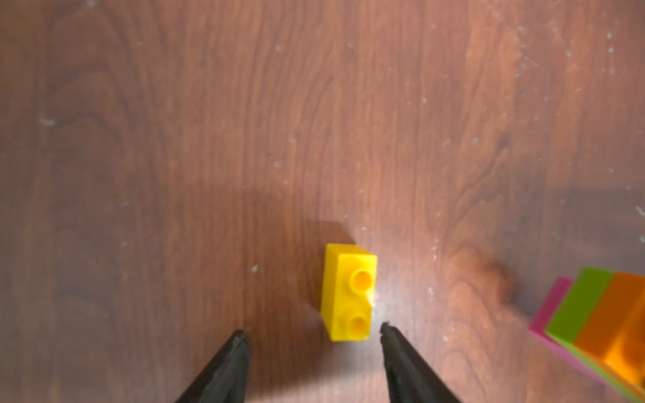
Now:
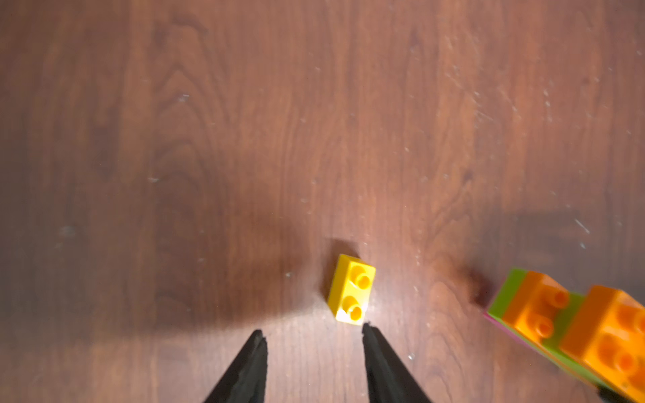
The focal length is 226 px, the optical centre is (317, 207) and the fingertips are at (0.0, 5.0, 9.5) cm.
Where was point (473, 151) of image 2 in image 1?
[513, 108]
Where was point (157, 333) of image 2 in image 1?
[58, 349]
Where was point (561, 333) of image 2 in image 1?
out of view
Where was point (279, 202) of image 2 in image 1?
[242, 165]
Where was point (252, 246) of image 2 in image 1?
[201, 227]
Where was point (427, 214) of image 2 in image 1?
[449, 191]
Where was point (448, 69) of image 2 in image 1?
out of view
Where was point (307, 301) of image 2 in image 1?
[282, 306]
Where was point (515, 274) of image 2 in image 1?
[589, 276]
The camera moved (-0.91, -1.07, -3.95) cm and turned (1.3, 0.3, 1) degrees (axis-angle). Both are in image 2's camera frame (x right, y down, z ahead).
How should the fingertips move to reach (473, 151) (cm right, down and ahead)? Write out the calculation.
Same point in image 1: (513, 108)
Lens distortion: small
Corrected for the turn = (513, 108) rotated by (-1.3, -0.3, -1) degrees = (507, 111)
Shift in y = 111 − 151 = -40 px
Pixels from centre = 111 − 207 = -96 px
Depth = (focal length × move down − pixels from centre × move ahead) / shift = (226 × (-1.07) − (-96) × (-3.95)) / (-40) = (-241.82 − 379.2) / (-40) = -621.02 / (-40) = 15.5 cm
Right of the camera ≈ 10.7 cm
Down from the camera ≈ -3.6 cm
From the fingertips = (right, down, depth) − fingertips = (10.7, -3.6, 15.5) − (0.0, 5.0, 9.5) = (10.7, -8.6, 6.0) cm
Between the fingers? no
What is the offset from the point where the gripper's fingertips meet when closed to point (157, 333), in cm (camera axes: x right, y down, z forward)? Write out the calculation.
Same point in image 1: (58, 349)
Lens distortion: small
Corrected for the turn = (58, 349) rotated by (-1.3, -0.3, -1) degrees = (54, 362)
Shift in x = 54 − 157 = -103 px
Pixels from centre = 54 − 317 = -263 px
Depth = (focal length × move right − pixels from centre × move ahead) / shift = (226 × (-0.91) − (-263) × (-3.95)) / (-103) = (-205.66 − 1038.85) / (-103) = -1244.51 / (-103) = 12.1 cm
Right of the camera ≈ -8.6 cm
Down from the camera ≈ 6.3 cm
From the fingertips = (right, down, depth) − fingertips = (-8.6, 6.3, 12.1) − (0.0, 5.0, 9.5) = (-8.6, 1.3, 2.6) cm
Between the fingers? no
